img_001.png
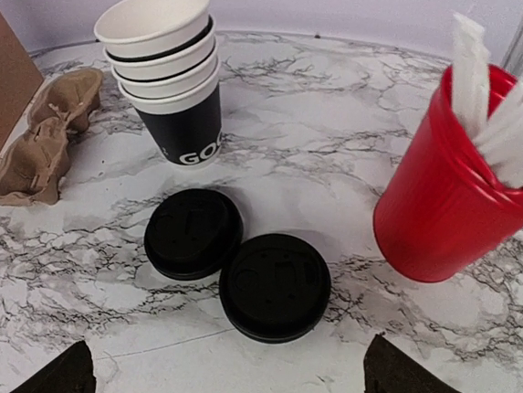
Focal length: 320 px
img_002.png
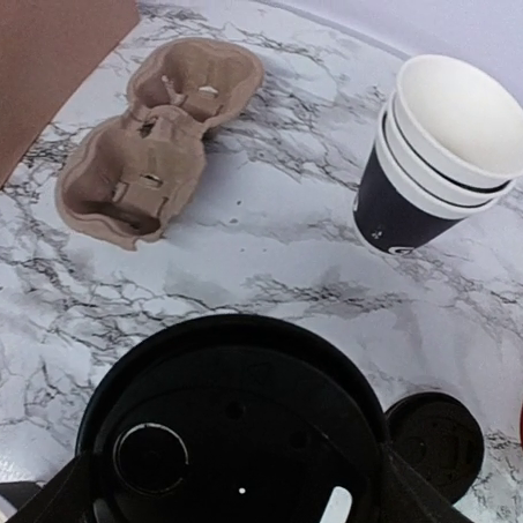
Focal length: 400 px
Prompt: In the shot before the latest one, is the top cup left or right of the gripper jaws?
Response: left

